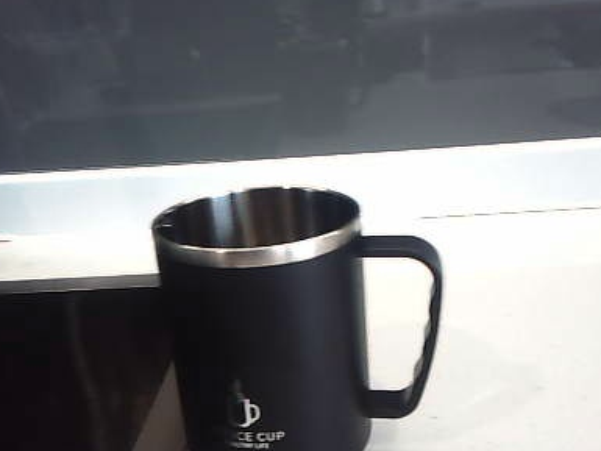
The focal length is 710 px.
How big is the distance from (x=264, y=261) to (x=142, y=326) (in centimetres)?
27.4

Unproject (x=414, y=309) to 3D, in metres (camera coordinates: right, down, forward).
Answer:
(0.071, 0.053, 0.439)

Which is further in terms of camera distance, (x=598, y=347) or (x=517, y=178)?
(x=517, y=178)

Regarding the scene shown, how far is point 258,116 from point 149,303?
0.652 ft

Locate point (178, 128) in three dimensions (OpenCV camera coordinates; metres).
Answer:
(-0.104, -0.082, 0.613)

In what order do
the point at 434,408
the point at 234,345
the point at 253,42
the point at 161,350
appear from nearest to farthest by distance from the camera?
1. the point at 234,345
2. the point at 434,408
3. the point at 161,350
4. the point at 253,42

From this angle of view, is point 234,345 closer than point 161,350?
Yes

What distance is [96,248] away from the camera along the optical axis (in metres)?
0.589

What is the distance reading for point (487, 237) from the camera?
1.810 feet

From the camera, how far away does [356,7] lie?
1.899ft

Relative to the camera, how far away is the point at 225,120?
2.002 feet

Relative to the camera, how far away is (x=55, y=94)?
1.993 ft

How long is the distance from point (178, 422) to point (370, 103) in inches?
13.82

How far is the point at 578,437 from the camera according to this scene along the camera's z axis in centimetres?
30.5

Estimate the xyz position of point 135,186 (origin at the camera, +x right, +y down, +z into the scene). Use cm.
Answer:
(-14.1, -3.3, 61.0)

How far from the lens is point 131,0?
22.93 inches

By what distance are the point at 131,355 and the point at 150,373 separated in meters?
0.019

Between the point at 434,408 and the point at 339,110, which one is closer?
the point at 434,408

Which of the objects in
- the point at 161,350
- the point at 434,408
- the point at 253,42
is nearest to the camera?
the point at 434,408

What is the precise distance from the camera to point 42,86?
605 millimetres

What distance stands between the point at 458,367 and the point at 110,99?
385 millimetres

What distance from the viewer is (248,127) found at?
611mm

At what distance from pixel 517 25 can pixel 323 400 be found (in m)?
0.416
